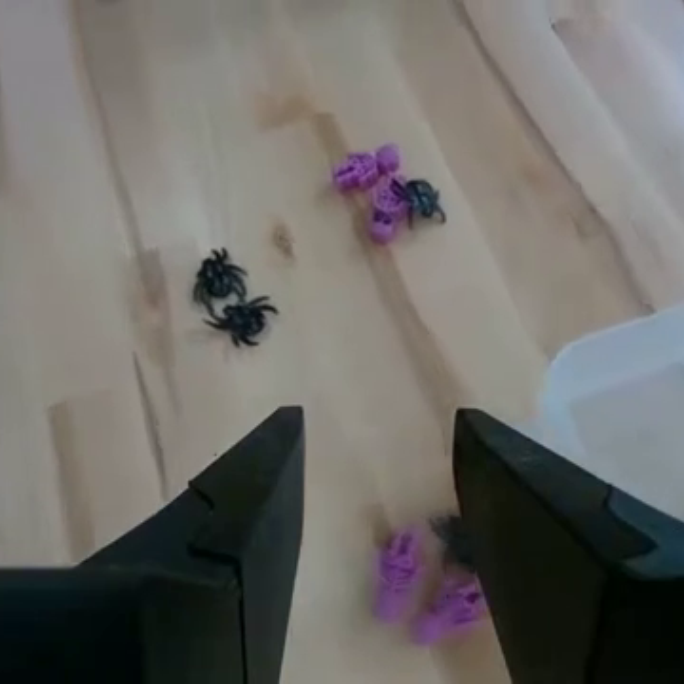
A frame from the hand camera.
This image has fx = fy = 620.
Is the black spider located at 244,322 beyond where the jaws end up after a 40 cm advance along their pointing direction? no
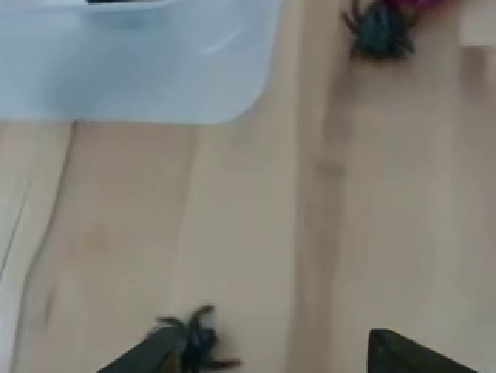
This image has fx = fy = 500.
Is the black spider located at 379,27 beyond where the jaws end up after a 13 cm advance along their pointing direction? no
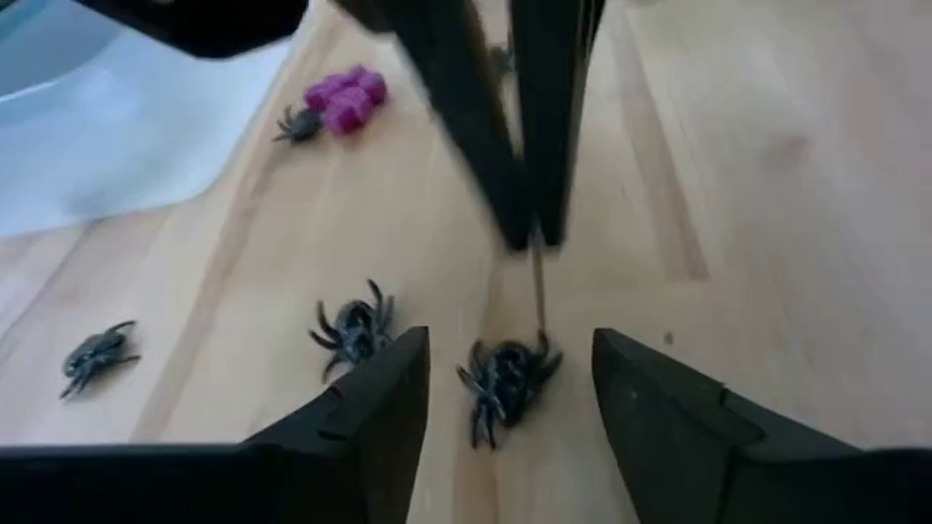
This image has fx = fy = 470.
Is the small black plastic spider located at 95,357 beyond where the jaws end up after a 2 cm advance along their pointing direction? yes
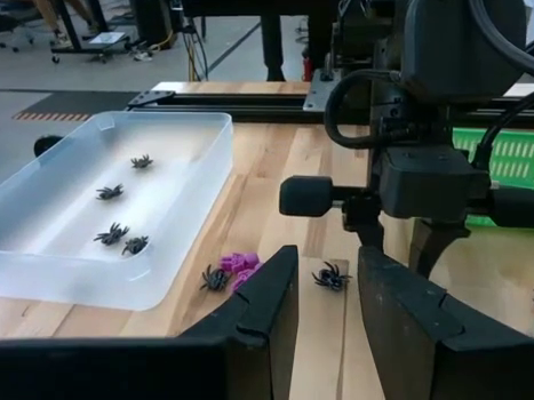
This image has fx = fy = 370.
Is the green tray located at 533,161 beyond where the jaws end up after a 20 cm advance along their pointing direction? yes
